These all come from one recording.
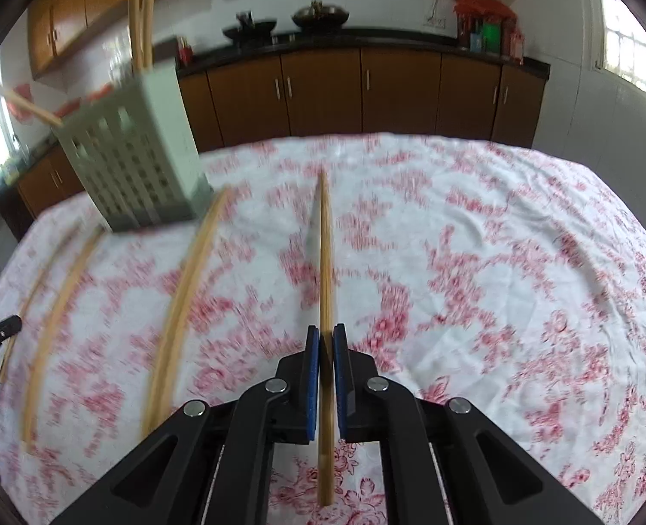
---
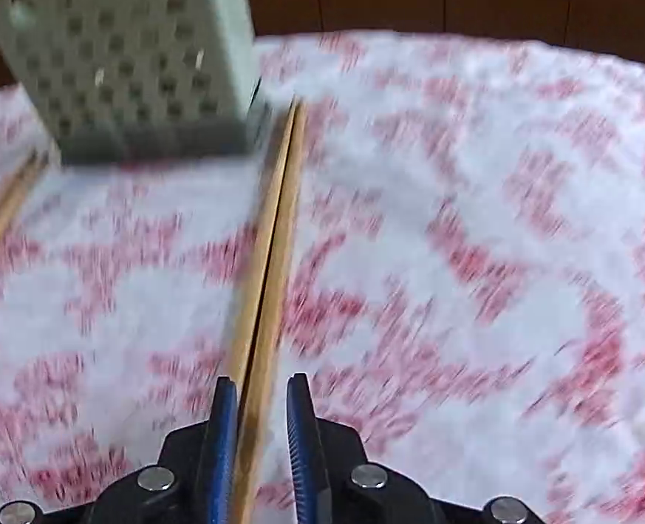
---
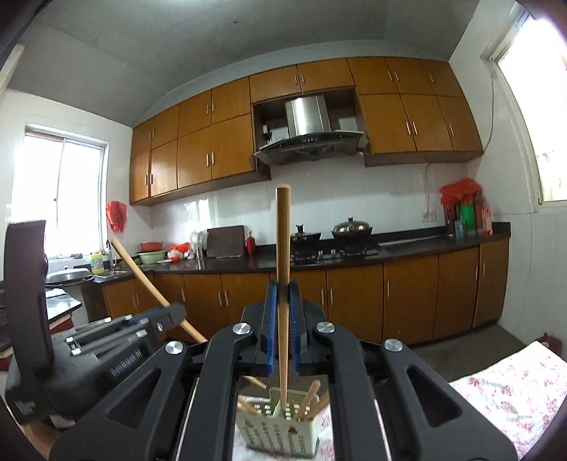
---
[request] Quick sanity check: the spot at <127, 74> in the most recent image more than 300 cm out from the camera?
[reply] No
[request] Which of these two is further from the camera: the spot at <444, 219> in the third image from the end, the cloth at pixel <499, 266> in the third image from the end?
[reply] The spot at <444, 219> in the third image from the end
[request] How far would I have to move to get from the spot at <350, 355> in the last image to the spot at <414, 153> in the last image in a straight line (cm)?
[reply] 178.6 cm
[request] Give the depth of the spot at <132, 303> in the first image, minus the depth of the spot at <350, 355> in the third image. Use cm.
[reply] 9.9 cm
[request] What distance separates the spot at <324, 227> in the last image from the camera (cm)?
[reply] 190.0 cm
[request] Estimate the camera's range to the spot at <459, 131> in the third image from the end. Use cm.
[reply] 120.7 cm
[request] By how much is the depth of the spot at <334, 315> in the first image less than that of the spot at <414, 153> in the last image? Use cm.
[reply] 125.5 cm
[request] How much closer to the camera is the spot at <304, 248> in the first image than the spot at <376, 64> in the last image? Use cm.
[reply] 118.7 cm
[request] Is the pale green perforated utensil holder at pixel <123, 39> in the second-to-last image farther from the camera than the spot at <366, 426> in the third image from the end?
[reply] Yes
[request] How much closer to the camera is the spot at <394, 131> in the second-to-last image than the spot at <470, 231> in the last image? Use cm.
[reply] 111.5 cm
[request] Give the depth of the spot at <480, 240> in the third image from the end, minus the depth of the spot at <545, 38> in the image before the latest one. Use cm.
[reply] -101.6 cm
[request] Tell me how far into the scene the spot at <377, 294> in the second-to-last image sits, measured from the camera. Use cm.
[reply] 16.9 cm
